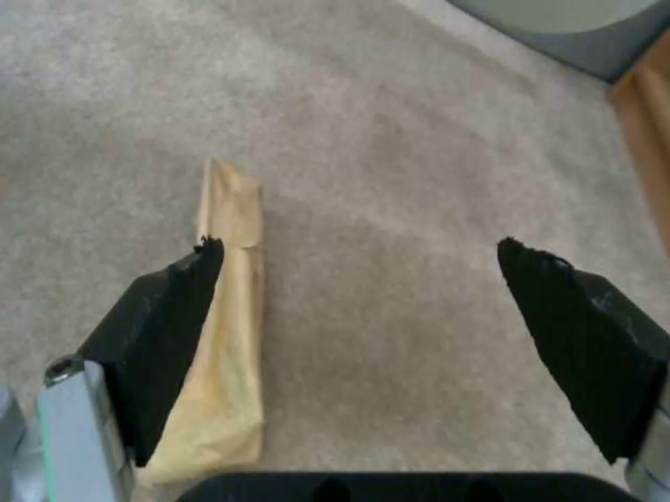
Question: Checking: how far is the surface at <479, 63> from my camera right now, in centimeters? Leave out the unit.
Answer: 57.3

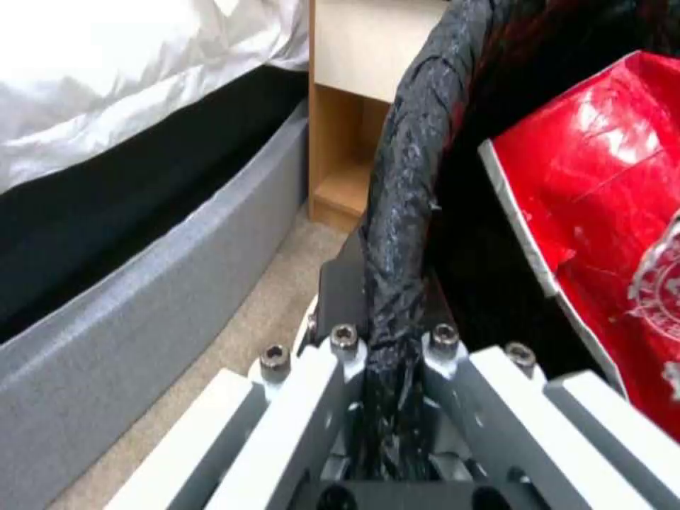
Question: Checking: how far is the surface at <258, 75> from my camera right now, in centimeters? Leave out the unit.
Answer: 67.9

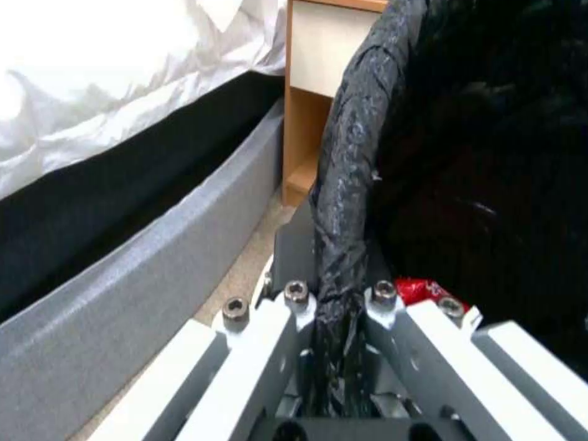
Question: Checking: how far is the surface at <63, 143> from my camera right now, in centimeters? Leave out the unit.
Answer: 36.2

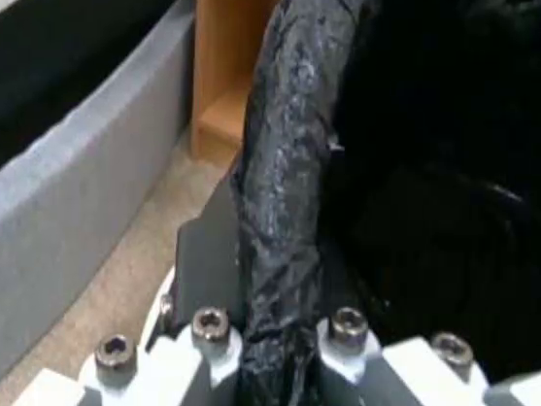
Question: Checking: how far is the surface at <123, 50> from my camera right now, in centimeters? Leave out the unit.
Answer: 70.3

